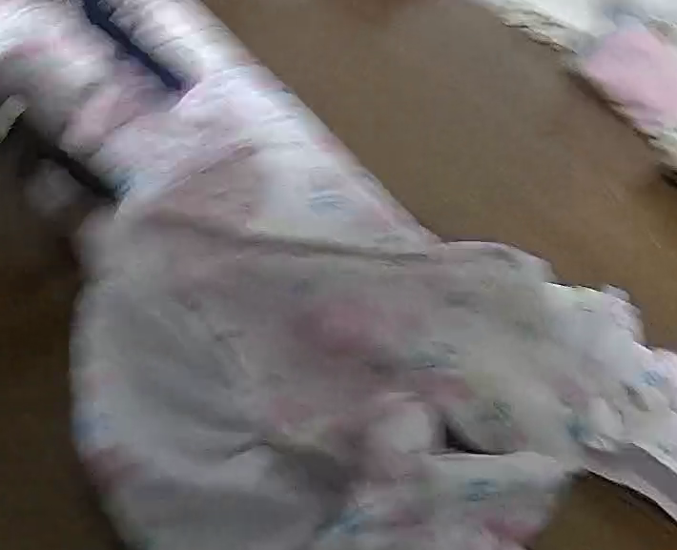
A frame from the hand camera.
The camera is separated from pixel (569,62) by 71 cm.
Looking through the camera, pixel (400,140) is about 41 cm away.
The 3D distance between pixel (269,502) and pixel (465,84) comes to 45 cm.
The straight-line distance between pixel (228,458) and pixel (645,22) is 68 cm.
